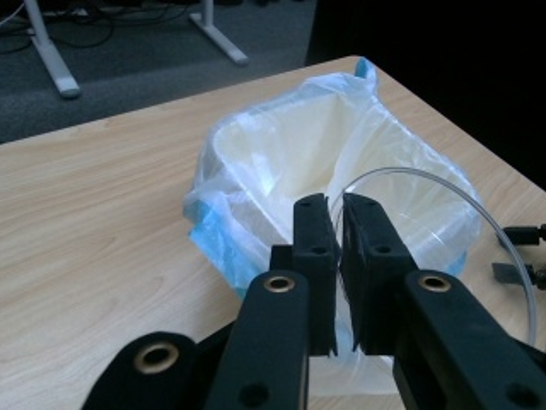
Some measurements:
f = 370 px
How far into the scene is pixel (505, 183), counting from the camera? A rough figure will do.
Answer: ~51 centimetres
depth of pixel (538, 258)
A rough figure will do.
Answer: ~43 centimetres
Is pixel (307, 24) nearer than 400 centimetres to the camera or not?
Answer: Yes
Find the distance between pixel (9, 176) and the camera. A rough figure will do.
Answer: ~40 centimetres
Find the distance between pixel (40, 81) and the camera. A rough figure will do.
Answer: ~151 centimetres
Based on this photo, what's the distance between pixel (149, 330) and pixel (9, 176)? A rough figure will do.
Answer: ~23 centimetres
